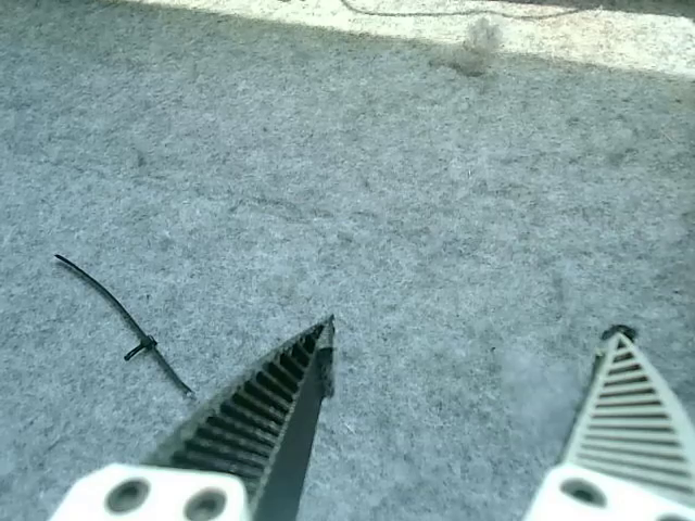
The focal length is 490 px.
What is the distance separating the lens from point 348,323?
0.208 m

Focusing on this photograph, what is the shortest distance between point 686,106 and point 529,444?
0.627ft

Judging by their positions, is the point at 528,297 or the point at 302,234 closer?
the point at 528,297

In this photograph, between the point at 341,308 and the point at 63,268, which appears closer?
the point at 341,308

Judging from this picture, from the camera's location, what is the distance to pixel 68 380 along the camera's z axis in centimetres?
21.0

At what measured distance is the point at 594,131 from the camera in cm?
24.5

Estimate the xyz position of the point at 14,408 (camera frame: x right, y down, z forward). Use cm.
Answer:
(-14.0, 6.3, 20.7)

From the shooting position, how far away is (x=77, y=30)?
0.346 meters

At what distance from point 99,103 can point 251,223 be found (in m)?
0.144

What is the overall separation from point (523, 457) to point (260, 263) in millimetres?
135

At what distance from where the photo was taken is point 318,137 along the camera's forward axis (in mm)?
266

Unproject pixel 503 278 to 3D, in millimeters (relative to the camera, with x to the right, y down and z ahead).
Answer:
(67, 8, 210)

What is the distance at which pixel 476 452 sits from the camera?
0.177 metres

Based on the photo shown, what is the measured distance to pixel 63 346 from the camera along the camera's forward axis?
0.719 feet

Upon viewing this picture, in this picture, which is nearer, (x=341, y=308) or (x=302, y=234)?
(x=341, y=308)

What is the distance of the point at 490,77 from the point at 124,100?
217mm

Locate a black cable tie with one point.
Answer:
(148,342)

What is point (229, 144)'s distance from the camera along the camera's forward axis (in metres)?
0.271
